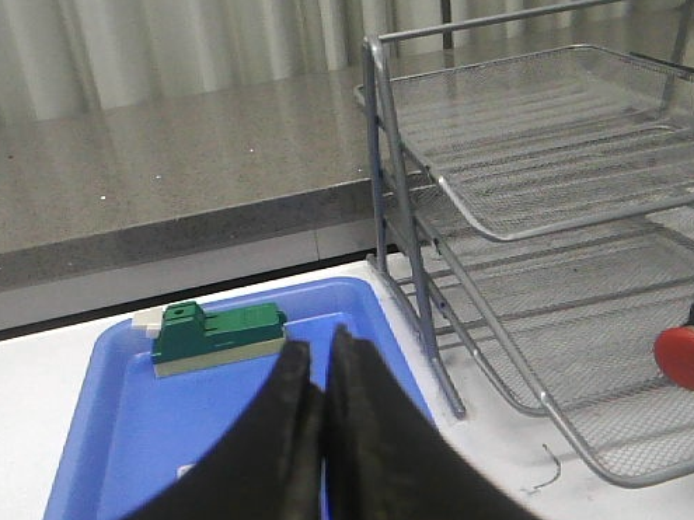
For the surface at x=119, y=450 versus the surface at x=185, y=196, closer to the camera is the surface at x=119, y=450.
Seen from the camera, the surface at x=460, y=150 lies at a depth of 23.0 in.
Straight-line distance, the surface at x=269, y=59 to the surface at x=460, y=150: 30.5 in.
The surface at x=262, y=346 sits 24.1 in from the camera.
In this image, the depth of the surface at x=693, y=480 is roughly 17.2 in.
